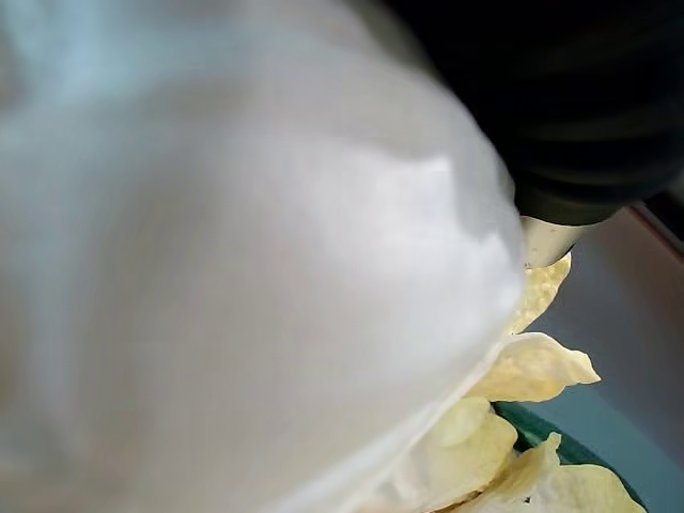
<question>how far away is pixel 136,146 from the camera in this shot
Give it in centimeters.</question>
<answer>5.4 centimeters.</answer>
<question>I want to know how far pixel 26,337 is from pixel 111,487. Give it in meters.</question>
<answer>0.031 meters.</answer>
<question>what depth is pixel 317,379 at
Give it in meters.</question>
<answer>0.064 meters.</answer>
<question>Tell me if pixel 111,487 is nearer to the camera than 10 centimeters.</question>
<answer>Yes.</answer>
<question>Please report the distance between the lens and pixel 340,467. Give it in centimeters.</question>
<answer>7.7 centimeters.</answer>
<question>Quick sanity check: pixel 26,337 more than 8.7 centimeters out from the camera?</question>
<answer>No.</answer>
